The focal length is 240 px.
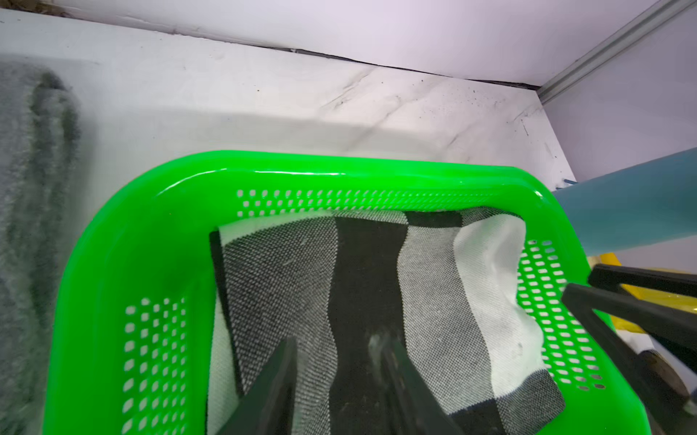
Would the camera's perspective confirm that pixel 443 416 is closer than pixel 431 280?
Yes

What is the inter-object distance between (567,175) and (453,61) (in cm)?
31.7

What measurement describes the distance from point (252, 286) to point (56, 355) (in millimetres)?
91

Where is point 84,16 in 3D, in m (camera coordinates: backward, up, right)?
(-0.218, 0.166, -0.233)

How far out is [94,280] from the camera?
10.6 cm

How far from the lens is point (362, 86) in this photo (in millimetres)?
325

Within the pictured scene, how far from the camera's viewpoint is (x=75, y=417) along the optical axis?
92 millimetres

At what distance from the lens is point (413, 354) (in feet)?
0.675

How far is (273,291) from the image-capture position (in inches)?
6.94

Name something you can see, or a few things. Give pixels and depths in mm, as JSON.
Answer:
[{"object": "scarf", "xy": [282, 270], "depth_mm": 181}]

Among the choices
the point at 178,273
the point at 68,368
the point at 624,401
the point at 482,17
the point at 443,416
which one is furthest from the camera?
the point at 482,17

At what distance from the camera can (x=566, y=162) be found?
1.592ft

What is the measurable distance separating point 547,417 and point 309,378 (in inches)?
8.77

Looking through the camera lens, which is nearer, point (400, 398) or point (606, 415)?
point (400, 398)

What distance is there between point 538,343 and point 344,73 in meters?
0.353

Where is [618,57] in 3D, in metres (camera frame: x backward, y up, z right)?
(-0.453, 0.274, 0.510)

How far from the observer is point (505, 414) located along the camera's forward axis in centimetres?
20.9

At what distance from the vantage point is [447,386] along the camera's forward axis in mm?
204
